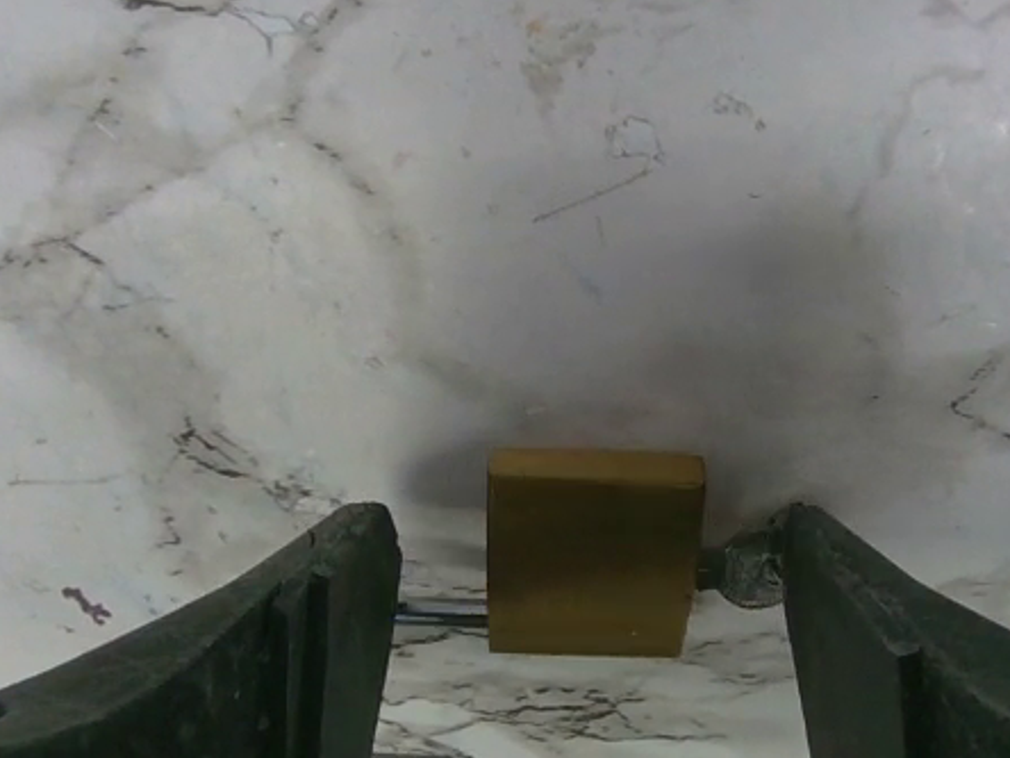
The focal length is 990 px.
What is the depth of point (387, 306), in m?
0.143
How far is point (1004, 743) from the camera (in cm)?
6.5
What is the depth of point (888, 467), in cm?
14.9
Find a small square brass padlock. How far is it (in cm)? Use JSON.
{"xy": [592, 511], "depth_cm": 14.3}
